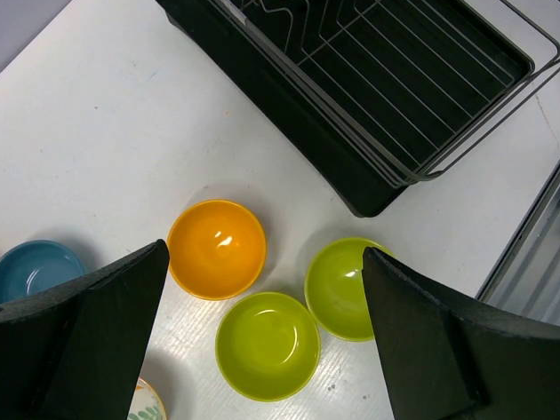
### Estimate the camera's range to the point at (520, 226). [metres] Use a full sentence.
From where the picture was taken, the point at (520, 226) is about 0.450 metres away.

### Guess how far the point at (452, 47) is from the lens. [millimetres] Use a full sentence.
From where the picture was taken, the point at (452, 47) is about 433 millimetres away.

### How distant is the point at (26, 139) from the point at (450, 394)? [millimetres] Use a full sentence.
distance from the point at (450, 394) to the point at (26, 139) is roughly 564 millimetres

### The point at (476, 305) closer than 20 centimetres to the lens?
yes

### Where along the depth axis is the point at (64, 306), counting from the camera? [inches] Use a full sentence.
In camera coordinates, the point at (64, 306) has a depth of 3.1 inches.

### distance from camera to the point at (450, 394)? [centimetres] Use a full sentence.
The range from the camera to the point at (450, 394) is 7.3 centimetres.

